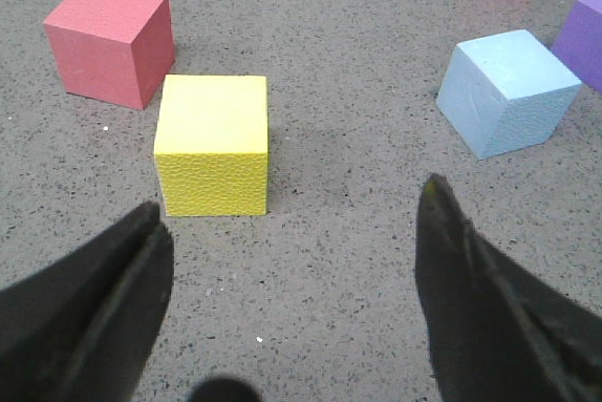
Prompt: how long the yellow cube at pixel <211, 145> in real life
(in centimetres) Answer in JSON.
Response: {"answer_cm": 8.4}

Prompt: The yellow cube at pixel <211, 145> width? (in centimetres) Answer in JSON.
Response: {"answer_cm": 5.9}

Prompt: Let me know the depth of the yellow cube at pixel <211, 145>. (in centimetres) Answer in JSON.
Response: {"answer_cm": 27.4}

Prompt: Any idea how far the yellow cube at pixel <211, 145> is from the dark pink cube at pixel <110, 29>? (in centimetres) Answer in JSON.
Response: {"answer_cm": 12.0}

